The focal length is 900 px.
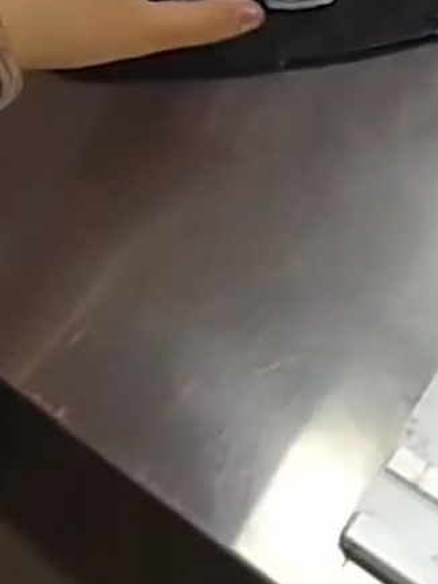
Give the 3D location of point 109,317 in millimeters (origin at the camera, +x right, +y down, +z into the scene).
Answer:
(-68, 14, 564)

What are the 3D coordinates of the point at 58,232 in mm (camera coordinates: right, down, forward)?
(-95, -36, 536)

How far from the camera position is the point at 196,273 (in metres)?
0.580

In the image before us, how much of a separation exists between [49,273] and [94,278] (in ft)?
0.097

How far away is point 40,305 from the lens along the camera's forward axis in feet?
1.771

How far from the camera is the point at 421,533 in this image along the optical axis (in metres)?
0.327

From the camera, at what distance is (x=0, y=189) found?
0.505 metres

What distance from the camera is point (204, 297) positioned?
584 millimetres

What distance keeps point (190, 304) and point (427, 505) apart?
27.8cm

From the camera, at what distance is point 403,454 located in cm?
33.8

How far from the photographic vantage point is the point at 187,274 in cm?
57.8

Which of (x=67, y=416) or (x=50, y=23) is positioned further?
(x=67, y=416)

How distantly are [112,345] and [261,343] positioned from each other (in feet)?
0.317

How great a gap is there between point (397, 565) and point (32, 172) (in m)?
0.303

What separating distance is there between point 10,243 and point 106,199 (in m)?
0.064

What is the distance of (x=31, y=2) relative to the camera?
1.105 ft

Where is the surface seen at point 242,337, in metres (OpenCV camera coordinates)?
(0.015, 0.028, 0.591)

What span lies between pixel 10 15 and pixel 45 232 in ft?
0.688

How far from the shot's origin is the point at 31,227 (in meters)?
0.525
